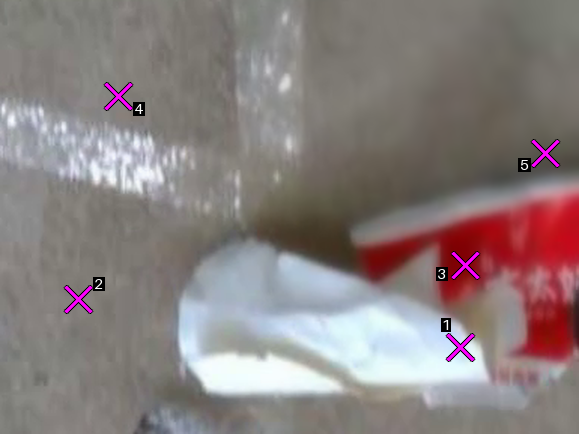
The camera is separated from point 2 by 598mm.
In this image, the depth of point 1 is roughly 381mm.
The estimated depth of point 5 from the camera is 421mm.
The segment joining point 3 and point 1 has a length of 59mm.
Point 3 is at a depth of 429mm.
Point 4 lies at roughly 481mm from the camera.
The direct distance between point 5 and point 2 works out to 371mm.
